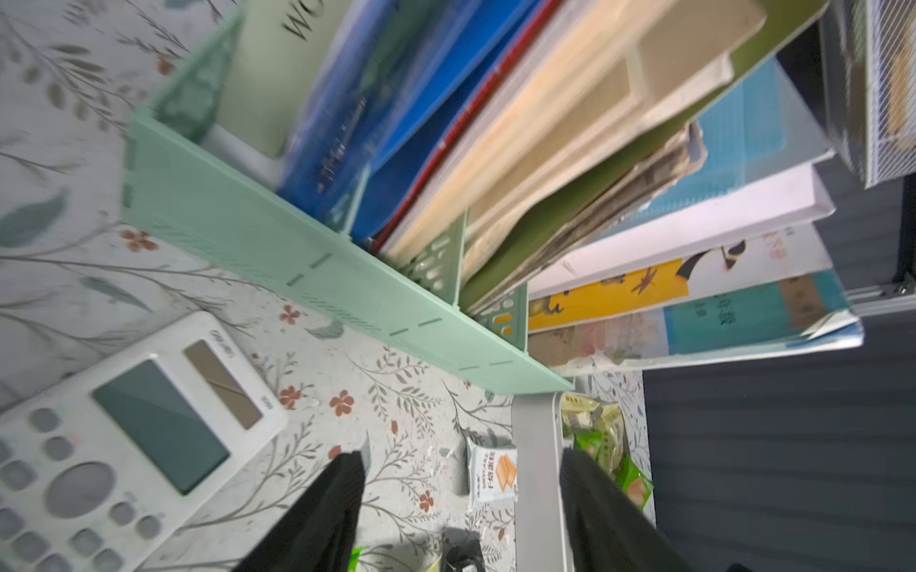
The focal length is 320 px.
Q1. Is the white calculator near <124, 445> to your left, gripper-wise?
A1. yep

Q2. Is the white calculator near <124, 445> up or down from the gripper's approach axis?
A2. down

